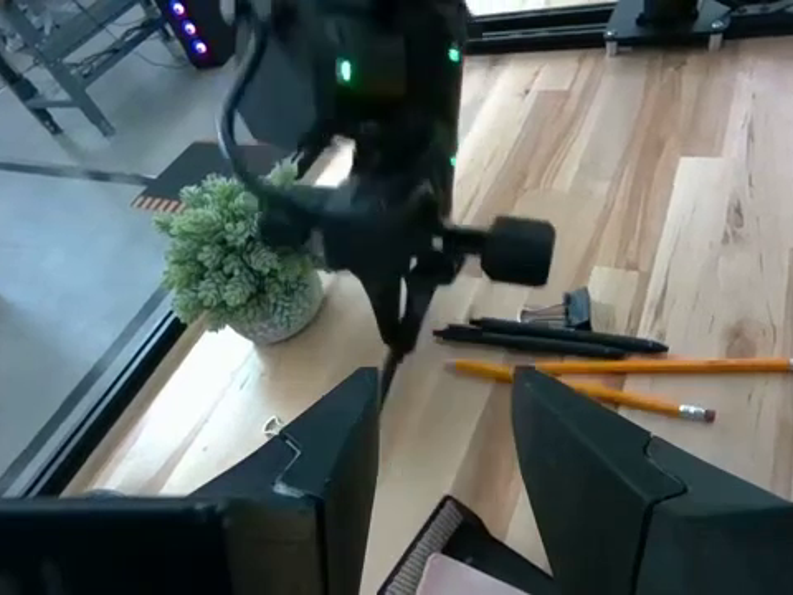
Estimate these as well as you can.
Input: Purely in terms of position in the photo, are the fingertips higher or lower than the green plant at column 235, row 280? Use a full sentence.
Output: The fingertips are lower in the photo.
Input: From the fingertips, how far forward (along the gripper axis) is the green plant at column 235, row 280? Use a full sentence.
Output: Looking down the gripper's axis, the fingertips are behind the green plant at column 235, row 280 by 283 mm.
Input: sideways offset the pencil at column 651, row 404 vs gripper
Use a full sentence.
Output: The TCP must translate sideways to align with the pencil at column 651, row 404, by 148 mm to the right.
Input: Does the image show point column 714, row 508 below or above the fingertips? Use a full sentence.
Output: Point column 714, row 508 appears below the fingertips in the image.
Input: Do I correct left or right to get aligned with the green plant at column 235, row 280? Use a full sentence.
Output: Measured against the claw, the green plant at column 235, row 280 lies left.
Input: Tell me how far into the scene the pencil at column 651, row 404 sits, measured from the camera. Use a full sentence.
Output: Looking through the camera, the pencil at column 651, row 404 is about 345 mm away.
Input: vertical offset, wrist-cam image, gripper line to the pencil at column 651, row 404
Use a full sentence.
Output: Seen from the wrist camera, the pencil at column 651, row 404 sits off the gripper axis vertically, at 125 mm down.
